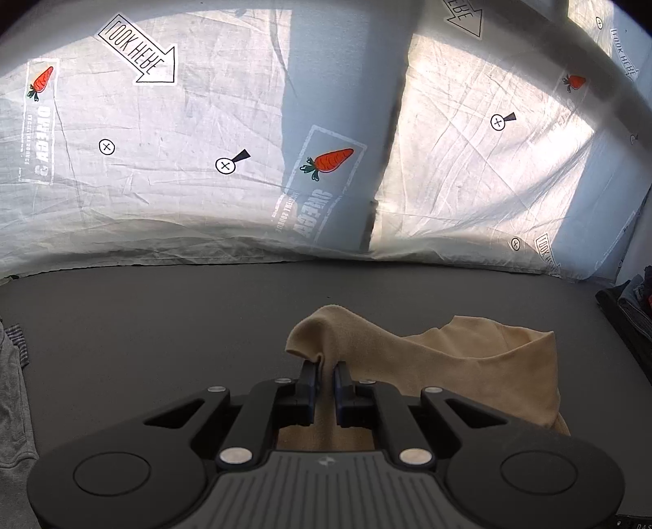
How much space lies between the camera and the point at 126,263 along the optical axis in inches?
16.25

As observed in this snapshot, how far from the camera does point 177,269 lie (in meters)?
0.423

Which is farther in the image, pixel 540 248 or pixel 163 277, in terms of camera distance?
pixel 540 248

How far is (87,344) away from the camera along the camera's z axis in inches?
11.42

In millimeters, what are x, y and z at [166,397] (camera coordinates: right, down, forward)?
(-161, 103, 267)

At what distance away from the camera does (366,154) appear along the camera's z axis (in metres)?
0.384

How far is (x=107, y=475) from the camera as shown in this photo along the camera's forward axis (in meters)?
0.044

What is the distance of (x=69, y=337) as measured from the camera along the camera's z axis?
288 mm

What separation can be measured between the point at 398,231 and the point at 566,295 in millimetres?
452

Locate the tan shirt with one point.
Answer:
(469,350)

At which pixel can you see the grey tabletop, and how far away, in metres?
(143,334), 0.322 metres

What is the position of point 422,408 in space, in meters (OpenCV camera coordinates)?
(0.031, 0.035, 0.088)

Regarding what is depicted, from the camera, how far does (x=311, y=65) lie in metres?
0.289

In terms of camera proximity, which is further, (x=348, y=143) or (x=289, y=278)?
(x=289, y=278)

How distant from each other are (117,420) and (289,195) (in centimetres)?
36.2

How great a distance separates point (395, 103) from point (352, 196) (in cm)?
15.1

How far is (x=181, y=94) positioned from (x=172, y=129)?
0.051m

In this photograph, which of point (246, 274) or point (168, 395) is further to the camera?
point (246, 274)

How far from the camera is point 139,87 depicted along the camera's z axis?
26.3 centimetres
